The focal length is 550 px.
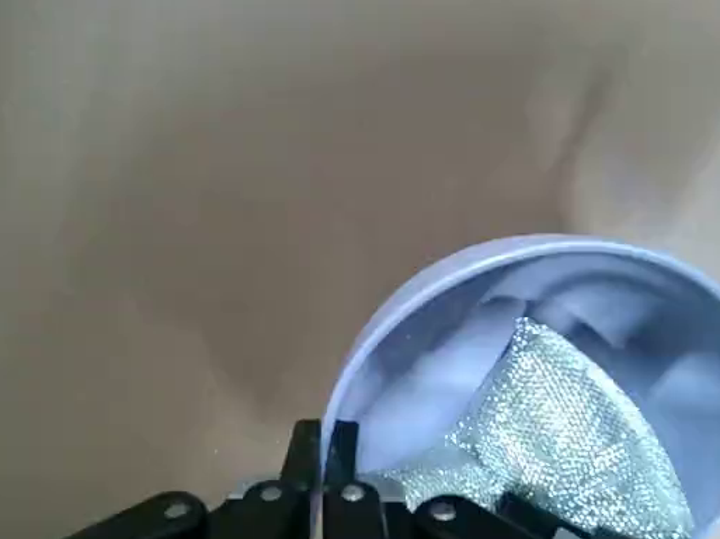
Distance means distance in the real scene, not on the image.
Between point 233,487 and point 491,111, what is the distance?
0.173m

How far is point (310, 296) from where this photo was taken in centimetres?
19.6

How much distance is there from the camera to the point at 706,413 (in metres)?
0.154

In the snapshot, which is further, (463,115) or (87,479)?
(87,479)

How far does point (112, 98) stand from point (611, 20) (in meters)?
0.163

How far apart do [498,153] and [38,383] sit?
184 mm

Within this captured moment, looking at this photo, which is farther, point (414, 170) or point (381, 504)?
point (414, 170)

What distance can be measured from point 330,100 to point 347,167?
2.2cm

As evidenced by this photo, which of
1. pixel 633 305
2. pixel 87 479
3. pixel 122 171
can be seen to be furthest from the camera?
pixel 87 479

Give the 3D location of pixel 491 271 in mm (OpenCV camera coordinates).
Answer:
(37, 1, 154)

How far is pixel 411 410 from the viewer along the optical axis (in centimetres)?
16.9

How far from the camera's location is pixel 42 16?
0.160 metres

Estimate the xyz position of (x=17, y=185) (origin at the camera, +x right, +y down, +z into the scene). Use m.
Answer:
(-0.110, -0.027, 0.174)

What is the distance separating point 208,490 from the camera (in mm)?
216

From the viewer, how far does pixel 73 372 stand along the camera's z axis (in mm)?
195

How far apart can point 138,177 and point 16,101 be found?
1.63 inches

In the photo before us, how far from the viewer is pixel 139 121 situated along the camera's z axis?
17.2cm

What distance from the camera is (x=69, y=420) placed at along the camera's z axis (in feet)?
0.658

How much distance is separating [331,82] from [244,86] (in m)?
0.028

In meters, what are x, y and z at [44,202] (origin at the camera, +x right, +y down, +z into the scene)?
(-0.103, -0.022, 0.176)

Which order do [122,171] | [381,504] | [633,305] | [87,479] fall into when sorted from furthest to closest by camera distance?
1. [87,479]
2. [122,171]
3. [633,305]
4. [381,504]

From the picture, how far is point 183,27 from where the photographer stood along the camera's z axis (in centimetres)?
16.5
